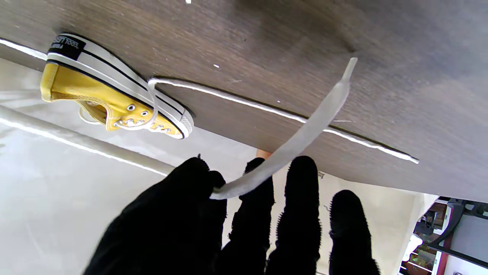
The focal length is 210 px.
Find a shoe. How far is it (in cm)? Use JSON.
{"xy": [89, 77], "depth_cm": 18.5}
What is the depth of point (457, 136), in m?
0.154
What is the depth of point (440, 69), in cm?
9.5
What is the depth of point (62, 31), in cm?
18.7
